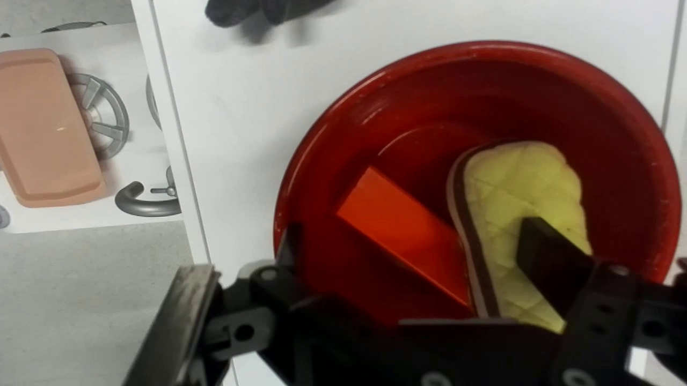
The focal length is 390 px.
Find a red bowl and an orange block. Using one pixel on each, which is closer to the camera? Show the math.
Red bowl: at (569, 98), depth: about 15.7 cm
Orange block: at (380, 209), depth: about 18.2 cm
Comparison: 15.7 < 18.2
Answer: red bowl
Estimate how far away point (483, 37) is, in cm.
18.5
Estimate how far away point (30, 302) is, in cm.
126.1
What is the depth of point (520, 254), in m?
0.159
